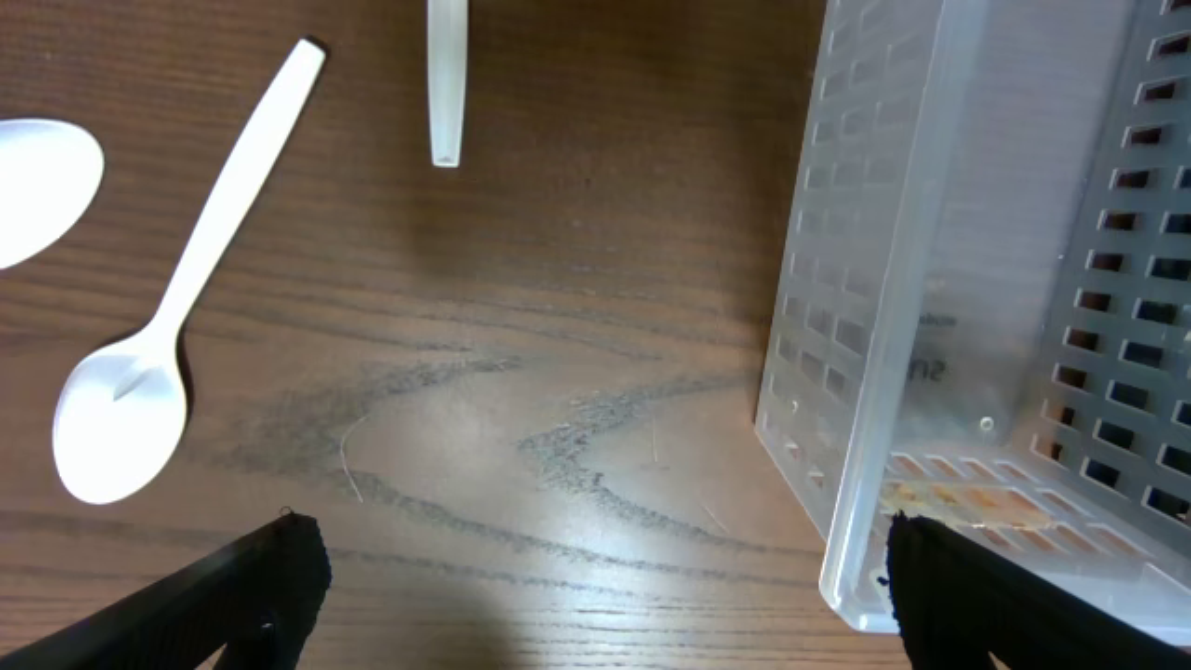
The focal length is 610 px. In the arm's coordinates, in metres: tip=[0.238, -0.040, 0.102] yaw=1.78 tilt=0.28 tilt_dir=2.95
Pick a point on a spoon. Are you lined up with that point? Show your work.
Spoon: at (51, 155)
Where the gripper would land: (559, 368)
Error right in the image ≈ -0.149 m
Error up in the image ≈ 0.067 m
Image right, in the arm's axes = (cos(yaw), sin(yaw)) = (cos(1.78), sin(1.78)) = (-0.208, 0.978)
Image up, in the arm's axes = (-sin(yaw), cos(yaw)) = (-0.978, -0.208)
Move = error right × image right + error up × image up = -0.149 × (-0.208, 0.978) + 0.067 × (-0.978, -0.208) = (-0.035, -0.160) m
Goal = tip + move = (0.238, -0.040) + (-0.035, -0.160) = (0.203, -0.200) m
Length of the move = √((-0.035)² + (-0.160)²) = 0.164 m
Lined up (within 0.02 m)? 0.164 ≥ 0.02, so no
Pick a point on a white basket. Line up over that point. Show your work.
White basket: at (987, 270)
Where the gripper would land: (559, 368)
Error right in the image ≈ 0.151 m
Error up in the image ≈ 0.034 m
Image right, in the arm's axes = (cos(yaw), sin(yaw)) = (cos(1.78), sin(1.78)) = (-0.208, 0.978)
Image up, in the arm's axes = (-sin(yaw), cos(yaw)) = (-0.978, -0.208)
Move = error right × image right + error up × image up = 0.151 × (-0.208, 0.978) + 0.034 × (-0.978, -0.208) = (-0.065, 0.141) m
Goal = tip + move = (0.238, -0.040) + (-0.065, 0.141) = (0.173, 0.101) m
Length of the move = √((-0.065)² + 0.141²) = 0.155 m
Already lined up (within 0.02 m)? 0.155 ≥ 0.02, so no
